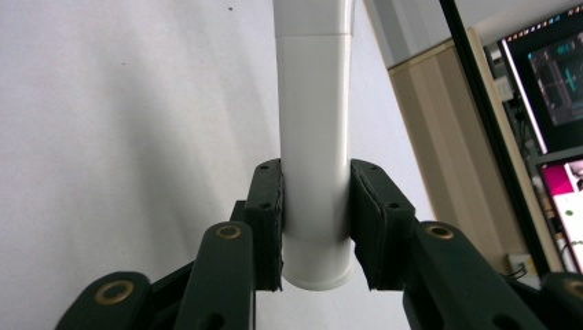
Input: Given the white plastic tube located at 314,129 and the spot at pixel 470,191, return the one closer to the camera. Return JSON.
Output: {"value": "white plastic tube located at 314,129"}
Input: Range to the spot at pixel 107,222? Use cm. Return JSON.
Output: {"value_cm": 9.7}
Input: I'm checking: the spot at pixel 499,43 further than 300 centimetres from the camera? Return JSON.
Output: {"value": false}
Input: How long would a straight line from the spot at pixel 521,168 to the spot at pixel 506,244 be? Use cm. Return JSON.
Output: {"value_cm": 35.9}
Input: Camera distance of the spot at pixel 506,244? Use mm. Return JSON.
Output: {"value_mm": 1188}
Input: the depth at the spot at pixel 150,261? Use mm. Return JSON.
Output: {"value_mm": 104}
